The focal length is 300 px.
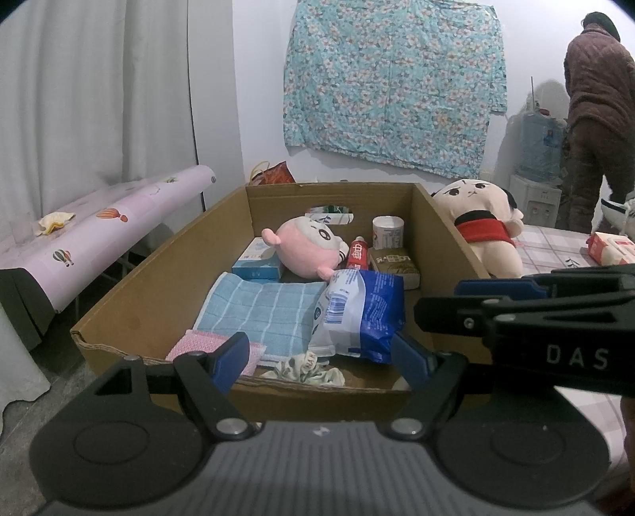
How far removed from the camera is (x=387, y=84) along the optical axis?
1.34m

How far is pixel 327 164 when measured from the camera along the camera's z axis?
1686 millimetres

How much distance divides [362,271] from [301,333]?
0.311 feet

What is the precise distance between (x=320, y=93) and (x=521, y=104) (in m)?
1.16

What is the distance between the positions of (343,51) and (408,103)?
47.2 centimetres

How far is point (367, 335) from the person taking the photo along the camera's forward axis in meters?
0.24

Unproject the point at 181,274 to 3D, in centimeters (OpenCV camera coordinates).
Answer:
(-14.0, 0.3, 28.1)

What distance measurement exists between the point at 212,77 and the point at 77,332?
1.35 m

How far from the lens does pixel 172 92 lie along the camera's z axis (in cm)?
106.4

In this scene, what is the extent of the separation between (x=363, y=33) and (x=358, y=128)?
586mm

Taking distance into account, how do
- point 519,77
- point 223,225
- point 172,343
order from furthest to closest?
point 519,77, point 223,225, point 172,343

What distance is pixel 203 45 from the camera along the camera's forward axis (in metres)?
1.00

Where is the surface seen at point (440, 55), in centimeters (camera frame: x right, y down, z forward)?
(64.6, -115.0, 117.5)

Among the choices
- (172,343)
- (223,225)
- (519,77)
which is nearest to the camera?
(172,343)

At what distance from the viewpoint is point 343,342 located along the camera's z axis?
25.0cm

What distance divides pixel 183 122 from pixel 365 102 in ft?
3.12

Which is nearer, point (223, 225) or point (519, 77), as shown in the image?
point (223, 225)

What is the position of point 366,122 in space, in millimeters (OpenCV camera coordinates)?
(264, -822, 1480)

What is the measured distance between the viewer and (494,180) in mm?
1430

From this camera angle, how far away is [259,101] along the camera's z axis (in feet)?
4.25

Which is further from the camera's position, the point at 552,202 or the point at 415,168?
the point at 415,168

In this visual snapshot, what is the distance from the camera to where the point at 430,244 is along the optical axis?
31.5 centimetres

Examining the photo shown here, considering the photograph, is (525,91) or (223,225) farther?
(525,91)
